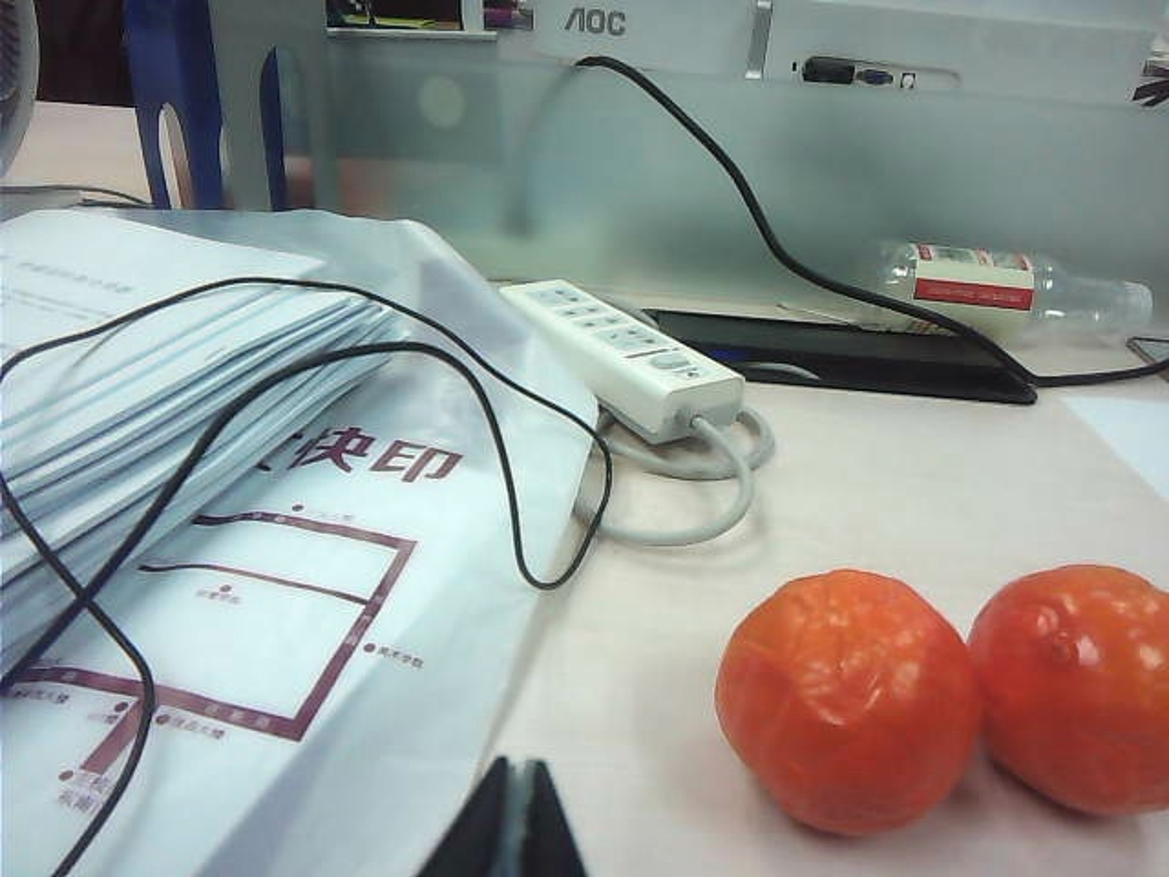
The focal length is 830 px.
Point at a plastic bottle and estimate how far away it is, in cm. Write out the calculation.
Position in the image: (1012, 296)
Endpoints: (1009, 338), (1018, 254)
Size in the image = √((1018 - 1009)² + (338 - 254)²) = 84 px
Real size ≈ 5.9 cm
Depth = focal length × real size / size in the image = 830 × 5.9 / 84 = 58.3 cm
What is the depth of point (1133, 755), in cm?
23.5
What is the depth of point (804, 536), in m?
0.399
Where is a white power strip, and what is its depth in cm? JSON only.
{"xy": [654, 382], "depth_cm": 43.6}
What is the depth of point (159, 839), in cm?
22.1
